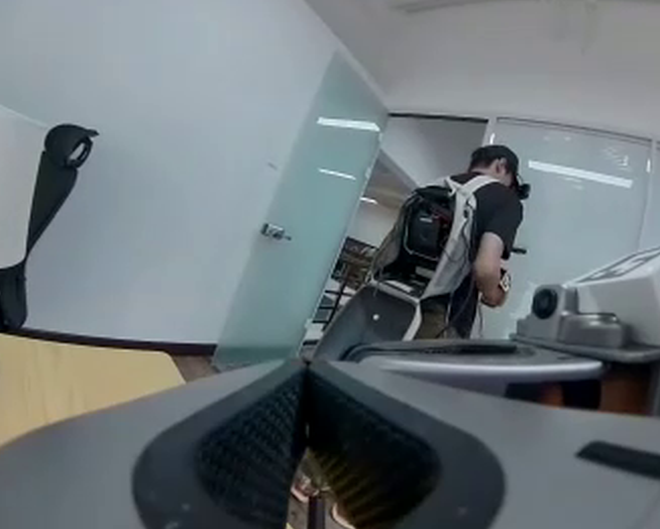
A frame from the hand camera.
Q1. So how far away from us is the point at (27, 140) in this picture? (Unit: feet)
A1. That's 0.7 ft.

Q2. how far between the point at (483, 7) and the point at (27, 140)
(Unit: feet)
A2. It's about 10.3 ft.

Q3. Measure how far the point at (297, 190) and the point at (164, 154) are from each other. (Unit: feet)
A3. Just about 3.1 ft.

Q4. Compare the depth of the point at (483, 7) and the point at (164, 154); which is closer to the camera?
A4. The point at (164, 154) is the nearer one.

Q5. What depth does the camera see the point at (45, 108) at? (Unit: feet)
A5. 2.8 ft.

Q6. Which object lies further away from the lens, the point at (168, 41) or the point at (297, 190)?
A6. The point at (297, 190) is the more distant one.

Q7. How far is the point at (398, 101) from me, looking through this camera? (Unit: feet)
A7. That's 7.7 ft.

